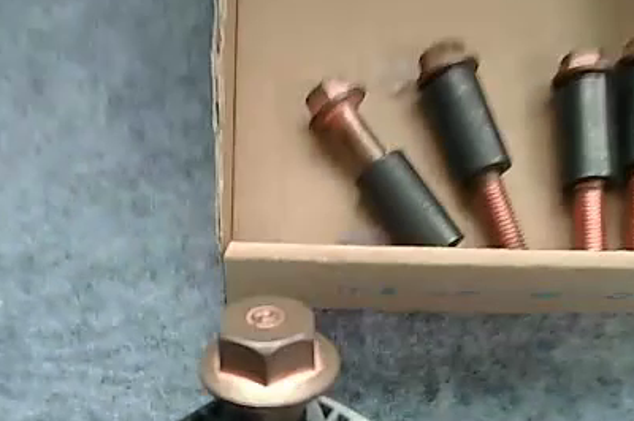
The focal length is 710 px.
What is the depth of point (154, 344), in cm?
21.8
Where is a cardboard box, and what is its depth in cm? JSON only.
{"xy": [319, 2], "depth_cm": 24.6}
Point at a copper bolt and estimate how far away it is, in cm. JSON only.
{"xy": [333, 102], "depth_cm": 21.7}
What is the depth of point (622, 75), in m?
0.23
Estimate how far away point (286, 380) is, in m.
0.10
